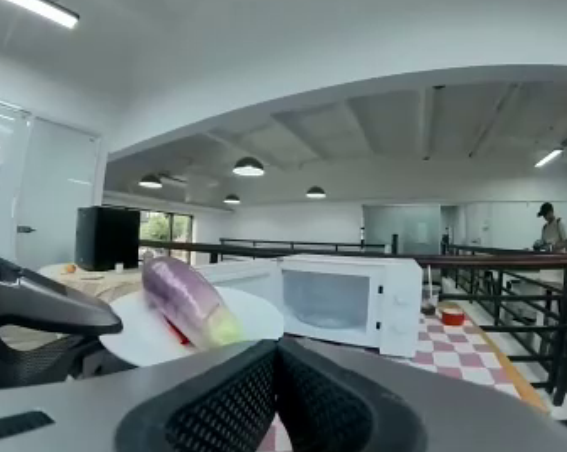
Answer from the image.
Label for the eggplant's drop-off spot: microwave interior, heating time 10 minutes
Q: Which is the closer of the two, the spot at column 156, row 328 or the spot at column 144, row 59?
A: spot at column 156, row 328
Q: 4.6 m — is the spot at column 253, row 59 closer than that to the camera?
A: Yes.
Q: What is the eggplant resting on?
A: The eggplant is on a plate.
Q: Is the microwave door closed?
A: No, it's open.
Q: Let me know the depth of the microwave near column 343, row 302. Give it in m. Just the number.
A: 0.74
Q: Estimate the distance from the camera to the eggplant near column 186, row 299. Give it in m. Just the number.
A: 0.19
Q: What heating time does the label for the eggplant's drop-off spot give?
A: 10 minutes
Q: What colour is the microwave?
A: The microwave is white.
